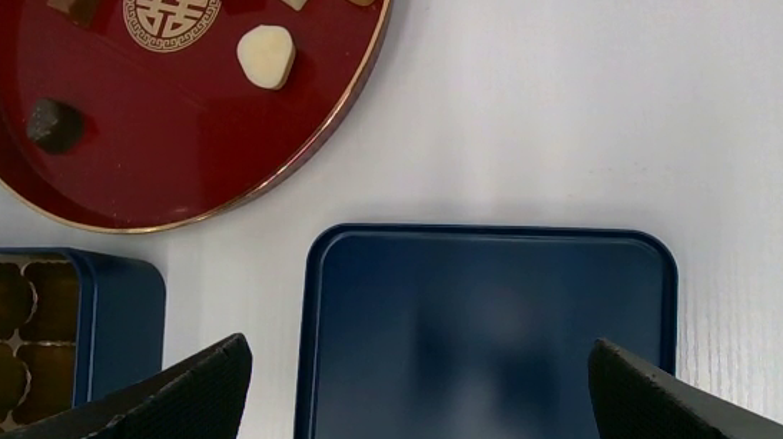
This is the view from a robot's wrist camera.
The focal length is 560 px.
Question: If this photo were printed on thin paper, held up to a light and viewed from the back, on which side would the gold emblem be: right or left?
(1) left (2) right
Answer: 2

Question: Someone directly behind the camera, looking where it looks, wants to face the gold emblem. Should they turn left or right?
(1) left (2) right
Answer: 1

